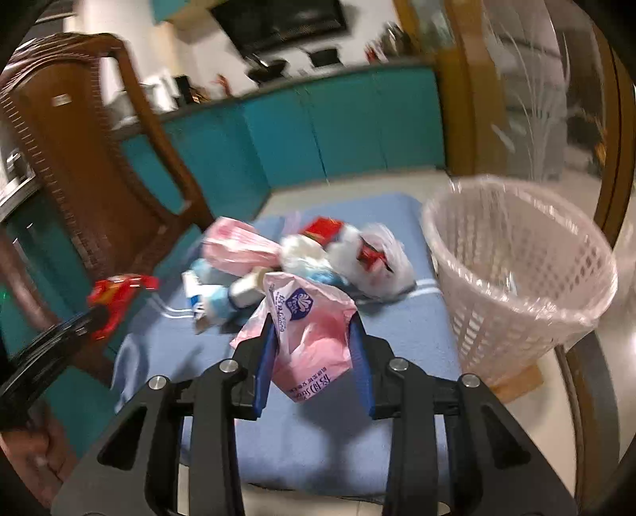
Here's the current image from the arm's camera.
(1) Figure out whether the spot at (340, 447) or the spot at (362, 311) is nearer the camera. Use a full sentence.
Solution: Between the spot at (362, 311) and the spot at (340, 447), the lens is nearest to the spot at (340, 447).
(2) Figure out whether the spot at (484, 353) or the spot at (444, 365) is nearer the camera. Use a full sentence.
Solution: Between the spot at (444, 365) and the spot at (484, 353), the lens is nearest to the spot at (444, 365).
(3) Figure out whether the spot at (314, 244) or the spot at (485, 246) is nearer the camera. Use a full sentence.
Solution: Between the spot at (485, 246) and the spot at (314, 244), the lens is nearest to the spot at (314, 244).
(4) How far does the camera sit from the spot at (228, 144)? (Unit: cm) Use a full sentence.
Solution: The spot at (228, 144) has a depth from the camera of 121.8 centimeters.
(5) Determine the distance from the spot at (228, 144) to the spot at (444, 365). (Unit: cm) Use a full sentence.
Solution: A straight line from the spot at (228, 144) to the spot at (444, 365) would be 141.0 centimeters long.
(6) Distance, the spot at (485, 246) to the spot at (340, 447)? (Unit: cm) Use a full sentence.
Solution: As the crow flies, the spot at (485, 246) to the spot at (340, 447) is 38.8 centimeters.
